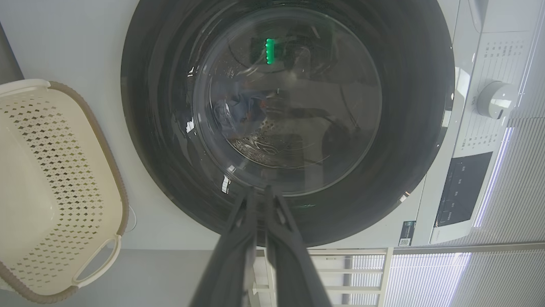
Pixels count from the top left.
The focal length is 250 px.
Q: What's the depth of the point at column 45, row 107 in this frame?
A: 41.7 cm
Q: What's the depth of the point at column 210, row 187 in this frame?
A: 45.3 cm
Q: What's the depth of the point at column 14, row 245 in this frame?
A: 38.1 cm
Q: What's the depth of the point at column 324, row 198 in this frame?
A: 45.7 cm
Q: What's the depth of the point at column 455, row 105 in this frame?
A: 42.9 cm
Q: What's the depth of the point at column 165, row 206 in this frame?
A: 50.9 cm
